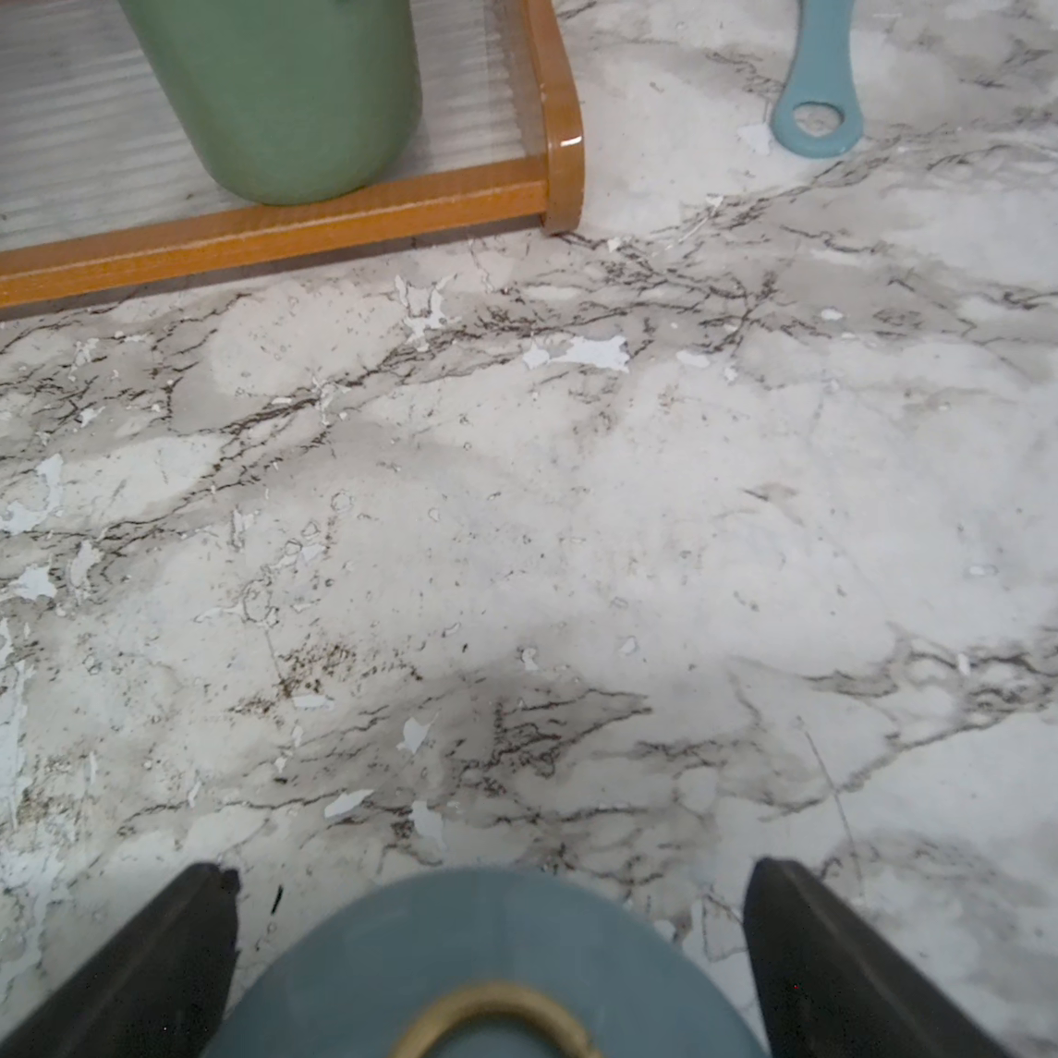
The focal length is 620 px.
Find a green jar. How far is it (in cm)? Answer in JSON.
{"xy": [289, 79], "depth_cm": 16.3}
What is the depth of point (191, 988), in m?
0.086
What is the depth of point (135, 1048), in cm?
7.4
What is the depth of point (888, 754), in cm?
14.7
